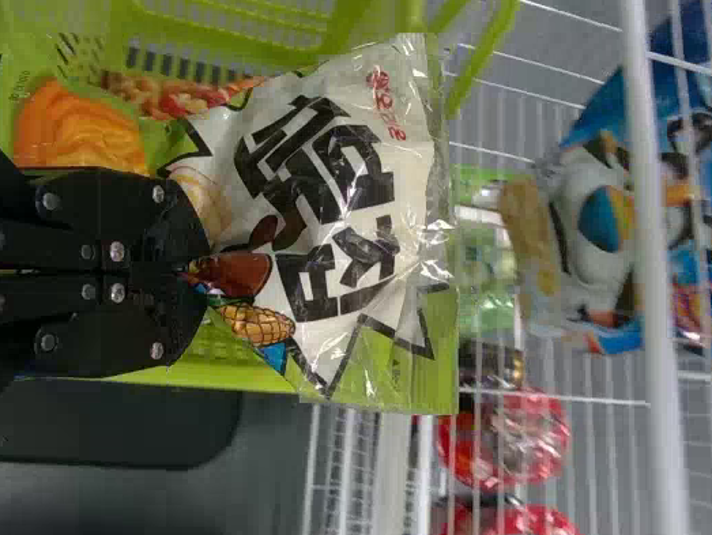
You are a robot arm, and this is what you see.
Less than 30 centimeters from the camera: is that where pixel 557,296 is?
No
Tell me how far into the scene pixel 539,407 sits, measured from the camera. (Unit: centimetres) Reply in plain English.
It's roughly 55.7 centimeters from the lens.
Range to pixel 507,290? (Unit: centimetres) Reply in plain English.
About 76.4 centimeters.
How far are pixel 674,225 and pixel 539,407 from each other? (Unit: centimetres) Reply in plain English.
roughly 26.0 centimeters
